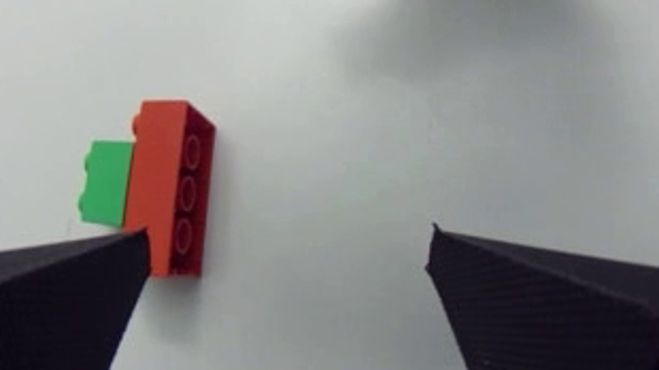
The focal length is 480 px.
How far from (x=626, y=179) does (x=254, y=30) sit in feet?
0.56

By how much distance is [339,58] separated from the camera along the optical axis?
0.637 feet

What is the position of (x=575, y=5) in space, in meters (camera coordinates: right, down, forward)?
(0.111, -0.075, 0.185)

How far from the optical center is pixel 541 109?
0.18 m

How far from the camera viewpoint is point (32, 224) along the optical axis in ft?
0.65

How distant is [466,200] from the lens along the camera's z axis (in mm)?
178

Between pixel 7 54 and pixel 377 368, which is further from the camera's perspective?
pixel 7 54

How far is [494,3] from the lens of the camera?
190 mm

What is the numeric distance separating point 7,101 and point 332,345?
0.672ft

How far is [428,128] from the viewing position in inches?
7.25

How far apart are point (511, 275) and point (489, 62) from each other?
0.13 m

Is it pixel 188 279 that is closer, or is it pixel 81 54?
pixel 188 279

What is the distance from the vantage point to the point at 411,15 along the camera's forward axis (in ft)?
0.64

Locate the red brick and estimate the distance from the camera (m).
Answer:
(177, 186), 0.163 m

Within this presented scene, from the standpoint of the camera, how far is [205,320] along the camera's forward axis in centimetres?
18.2

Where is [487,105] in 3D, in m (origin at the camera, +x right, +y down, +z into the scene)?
(0.063, -0.030, 0.183)

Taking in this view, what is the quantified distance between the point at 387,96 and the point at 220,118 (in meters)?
0.07
